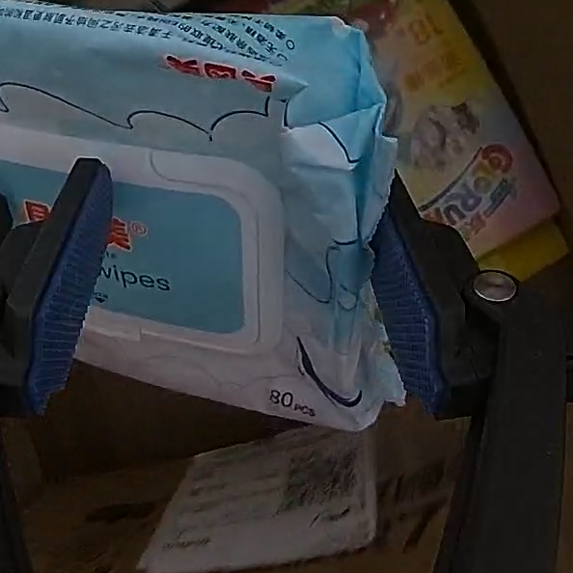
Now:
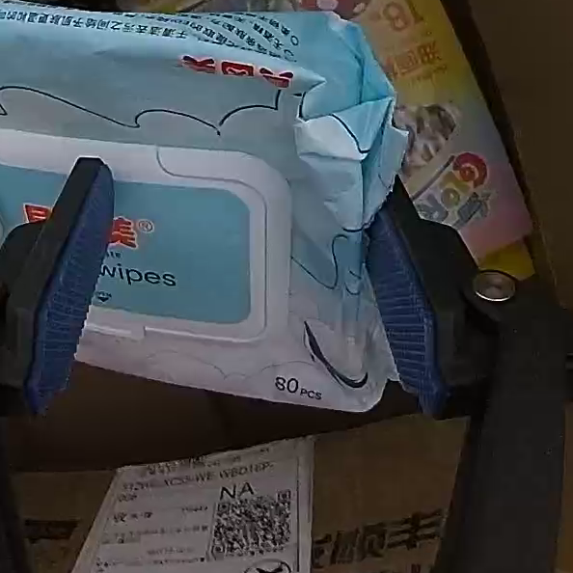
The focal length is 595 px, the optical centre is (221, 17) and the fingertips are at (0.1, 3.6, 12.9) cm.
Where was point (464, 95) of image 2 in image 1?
[485, 94]
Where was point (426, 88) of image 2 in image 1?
[451, 90]
